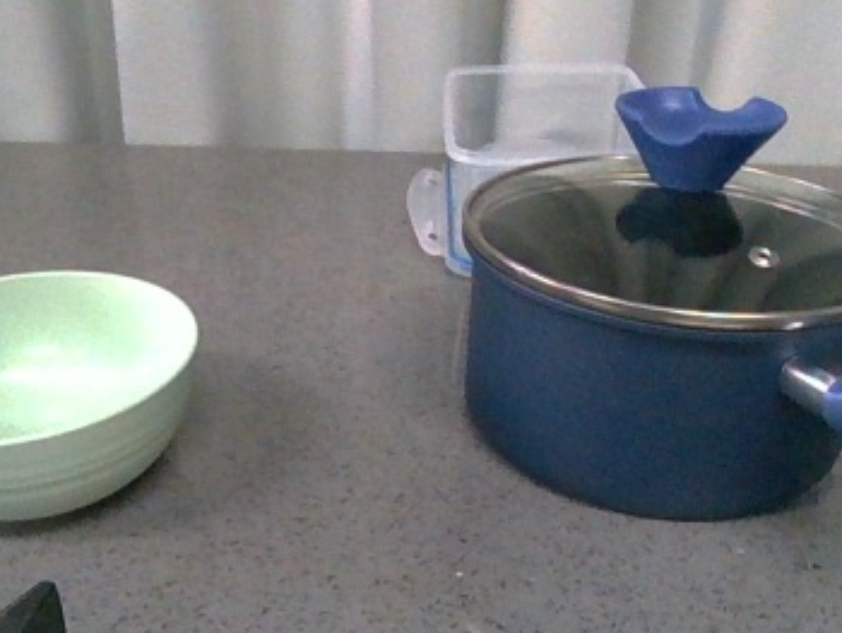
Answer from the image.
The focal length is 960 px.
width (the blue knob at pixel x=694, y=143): 47 millimetres
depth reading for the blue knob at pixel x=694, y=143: 344 millimetres
